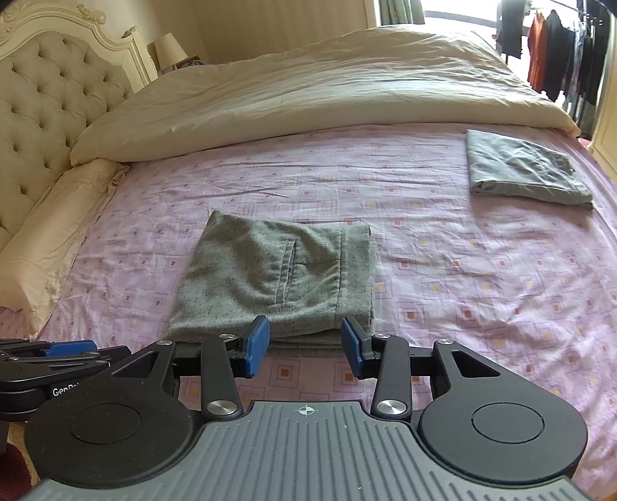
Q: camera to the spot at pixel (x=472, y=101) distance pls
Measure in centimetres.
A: Around 60.7 cm
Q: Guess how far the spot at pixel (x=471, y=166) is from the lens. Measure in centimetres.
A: Around 49.7 cm
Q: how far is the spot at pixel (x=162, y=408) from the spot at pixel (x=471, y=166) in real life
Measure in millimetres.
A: Around 619 mm
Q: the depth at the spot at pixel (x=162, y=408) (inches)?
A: Around 2.1 in
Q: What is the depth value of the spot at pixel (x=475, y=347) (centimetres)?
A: Around 31.0 cm
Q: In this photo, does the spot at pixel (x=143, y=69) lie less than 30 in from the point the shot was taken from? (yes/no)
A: No
